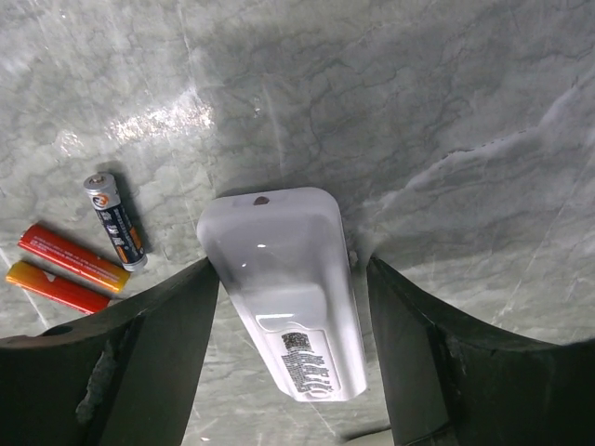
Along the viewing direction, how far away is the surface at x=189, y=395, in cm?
11.4 centimetres
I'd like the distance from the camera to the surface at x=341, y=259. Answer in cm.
12.6 centimetres
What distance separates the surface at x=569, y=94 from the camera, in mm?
98 millimetres
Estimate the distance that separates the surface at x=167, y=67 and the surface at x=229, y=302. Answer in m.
0.110 metres
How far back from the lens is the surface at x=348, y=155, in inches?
4.6 inches
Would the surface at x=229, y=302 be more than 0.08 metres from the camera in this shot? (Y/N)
Y
